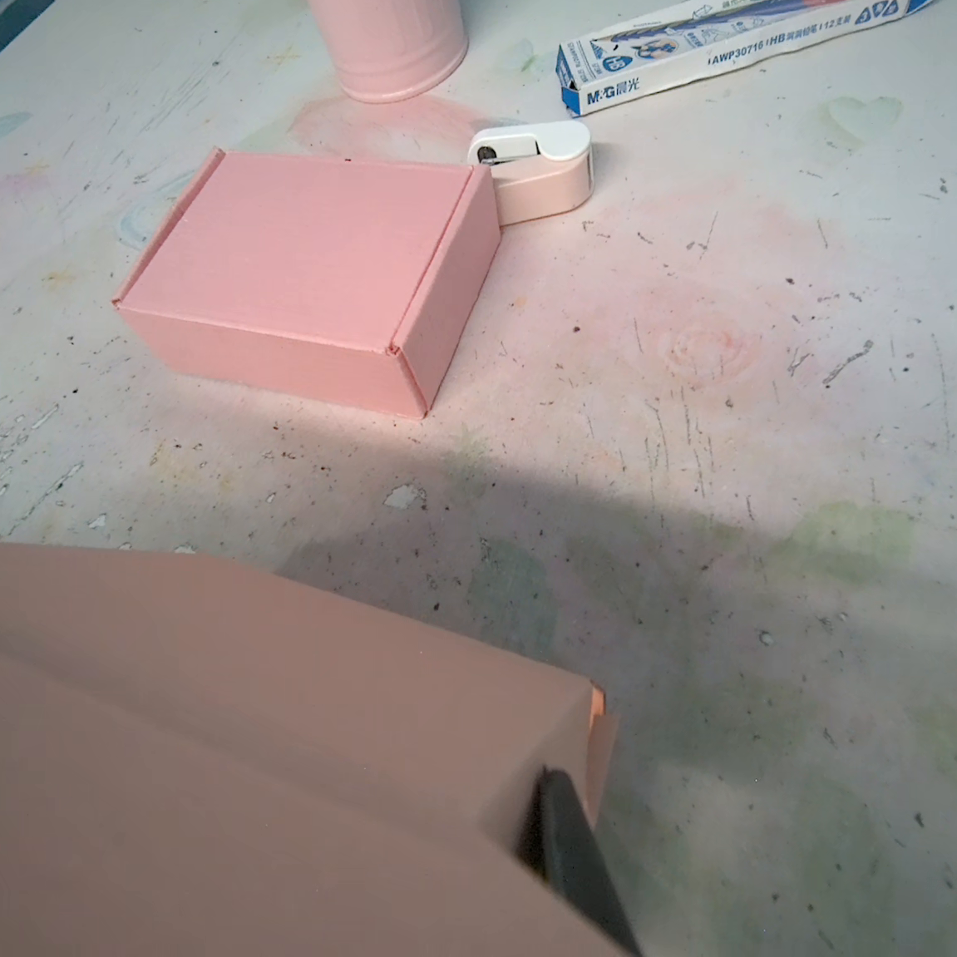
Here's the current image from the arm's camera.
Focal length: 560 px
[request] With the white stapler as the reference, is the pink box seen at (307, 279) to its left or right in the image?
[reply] Left
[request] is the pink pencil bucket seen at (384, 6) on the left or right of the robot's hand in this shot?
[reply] Left
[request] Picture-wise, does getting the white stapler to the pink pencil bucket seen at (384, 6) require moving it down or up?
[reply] Up
